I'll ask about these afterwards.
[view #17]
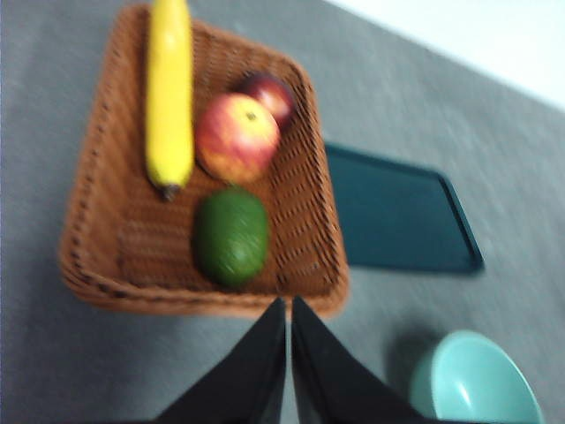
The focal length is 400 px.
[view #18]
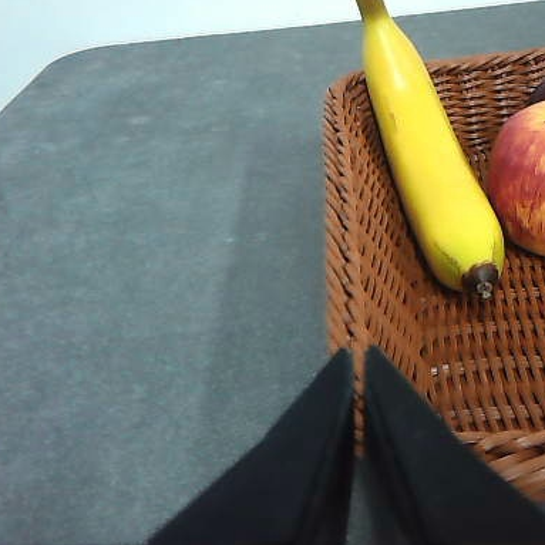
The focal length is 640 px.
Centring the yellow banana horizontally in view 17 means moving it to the right.
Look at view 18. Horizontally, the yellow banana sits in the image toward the right.
